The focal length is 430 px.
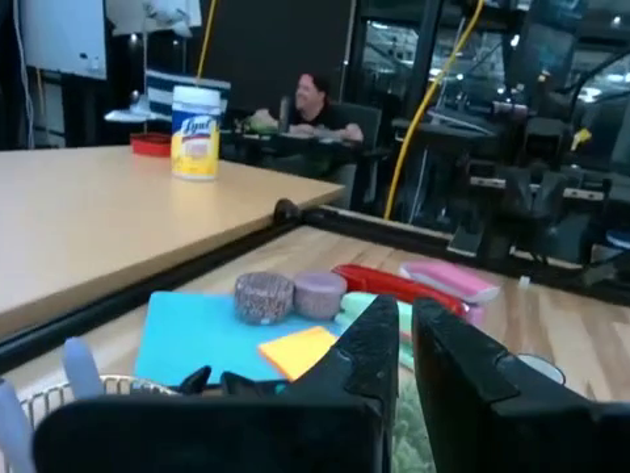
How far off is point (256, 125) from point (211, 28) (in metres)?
0.73

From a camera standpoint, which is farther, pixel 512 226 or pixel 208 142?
pixel 208 142

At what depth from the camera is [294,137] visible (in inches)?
90.97

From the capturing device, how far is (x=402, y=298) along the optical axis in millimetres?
448

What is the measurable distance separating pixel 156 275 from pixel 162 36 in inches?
116.01

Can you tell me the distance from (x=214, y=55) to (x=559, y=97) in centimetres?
249.9

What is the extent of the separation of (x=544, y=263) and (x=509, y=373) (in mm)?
761

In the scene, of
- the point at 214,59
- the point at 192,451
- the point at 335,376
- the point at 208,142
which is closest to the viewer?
the point at 192,451

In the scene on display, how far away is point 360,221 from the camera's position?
84.9cm

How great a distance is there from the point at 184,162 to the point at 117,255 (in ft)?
1.66

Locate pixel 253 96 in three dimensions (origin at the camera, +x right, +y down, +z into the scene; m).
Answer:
(-0.364, -0.850, 2.640)

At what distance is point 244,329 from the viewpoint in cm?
43.4

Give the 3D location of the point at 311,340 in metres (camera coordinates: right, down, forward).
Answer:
(-0.002, 0.102, 0.416)

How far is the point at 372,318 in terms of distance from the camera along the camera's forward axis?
0.291 ft

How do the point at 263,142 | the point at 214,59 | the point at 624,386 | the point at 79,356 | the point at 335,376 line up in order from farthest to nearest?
the point at 214,59 > the point at 263,142 > the point at 624,386 > the point at 79,356 > the point at 335,376

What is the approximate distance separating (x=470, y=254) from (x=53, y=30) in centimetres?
389.6

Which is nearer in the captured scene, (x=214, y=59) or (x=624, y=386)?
(x=624, y=386)

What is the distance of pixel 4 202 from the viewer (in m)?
0.73

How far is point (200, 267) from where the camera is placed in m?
0.56

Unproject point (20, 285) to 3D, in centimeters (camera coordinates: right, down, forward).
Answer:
(-30.8, 5.2, 47.3)

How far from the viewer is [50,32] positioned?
346.3 centimetres

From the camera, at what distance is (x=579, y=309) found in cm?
59.9

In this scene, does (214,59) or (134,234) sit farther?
(214,59)
